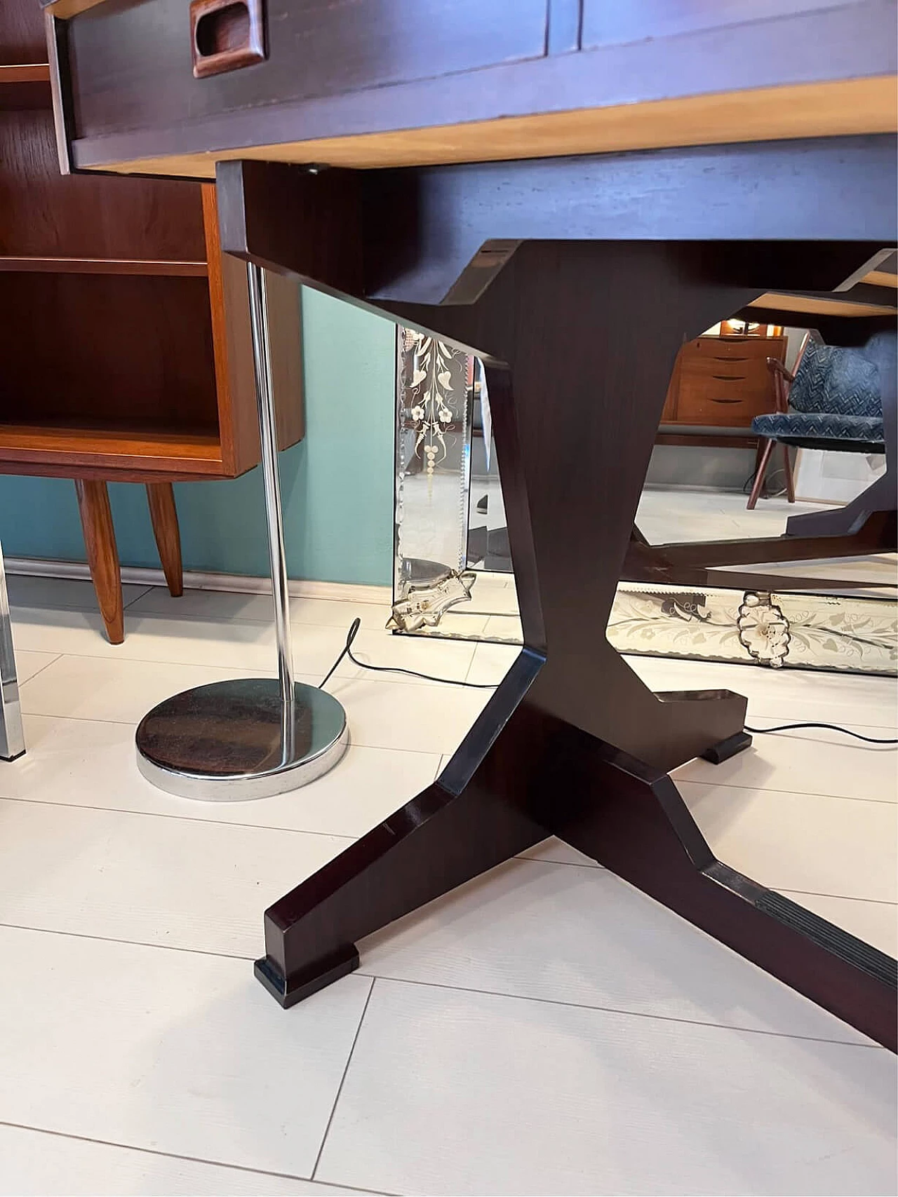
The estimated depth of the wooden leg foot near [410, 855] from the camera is 4 ft.
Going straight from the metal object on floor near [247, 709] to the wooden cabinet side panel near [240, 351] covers 2 ft.
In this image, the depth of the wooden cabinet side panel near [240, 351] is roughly 6 ft.
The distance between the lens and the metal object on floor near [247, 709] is 6 ft.
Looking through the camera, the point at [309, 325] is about 7 ft away.
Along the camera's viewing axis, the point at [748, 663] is 6 ft out.
